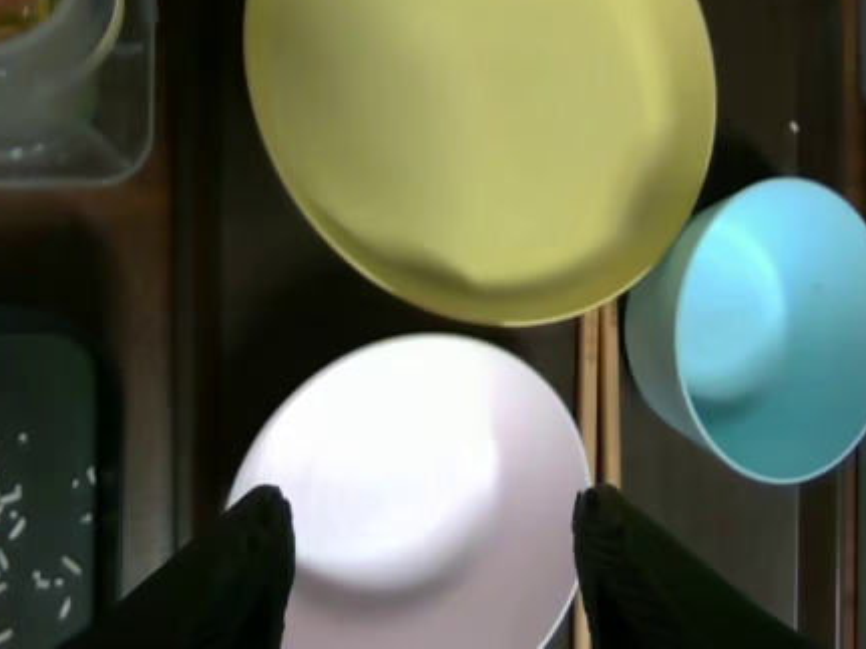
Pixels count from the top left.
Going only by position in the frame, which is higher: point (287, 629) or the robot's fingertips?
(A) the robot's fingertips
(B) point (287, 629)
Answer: A
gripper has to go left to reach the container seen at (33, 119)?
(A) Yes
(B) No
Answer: A
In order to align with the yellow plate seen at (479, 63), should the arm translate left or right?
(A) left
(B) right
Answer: B
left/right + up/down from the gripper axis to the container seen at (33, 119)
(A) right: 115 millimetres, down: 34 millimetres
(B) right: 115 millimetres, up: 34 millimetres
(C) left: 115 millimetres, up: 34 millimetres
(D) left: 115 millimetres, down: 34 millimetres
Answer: C
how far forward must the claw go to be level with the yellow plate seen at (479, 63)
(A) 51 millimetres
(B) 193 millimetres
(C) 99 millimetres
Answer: B
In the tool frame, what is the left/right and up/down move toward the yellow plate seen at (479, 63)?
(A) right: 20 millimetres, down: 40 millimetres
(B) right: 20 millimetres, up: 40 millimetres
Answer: B
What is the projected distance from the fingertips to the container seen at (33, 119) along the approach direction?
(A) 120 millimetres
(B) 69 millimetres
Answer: A
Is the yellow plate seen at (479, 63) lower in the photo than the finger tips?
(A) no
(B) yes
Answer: A
